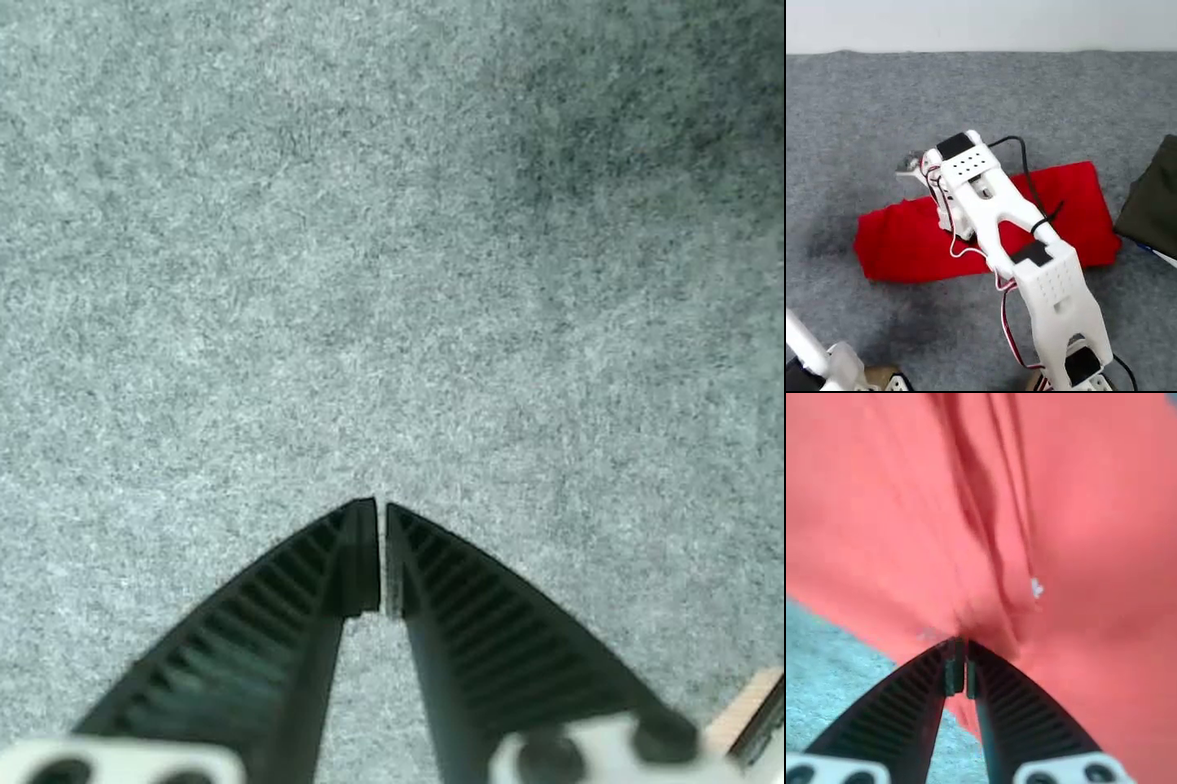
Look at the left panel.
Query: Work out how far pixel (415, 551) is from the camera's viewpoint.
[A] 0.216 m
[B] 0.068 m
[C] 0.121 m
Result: C
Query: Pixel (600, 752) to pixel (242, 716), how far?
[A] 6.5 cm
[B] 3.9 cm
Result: B
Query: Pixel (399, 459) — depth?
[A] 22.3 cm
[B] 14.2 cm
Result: A
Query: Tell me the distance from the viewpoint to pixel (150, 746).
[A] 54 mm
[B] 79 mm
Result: B
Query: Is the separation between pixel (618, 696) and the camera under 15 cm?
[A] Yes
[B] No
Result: A
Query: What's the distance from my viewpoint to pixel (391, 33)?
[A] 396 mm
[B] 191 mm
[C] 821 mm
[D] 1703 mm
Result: B
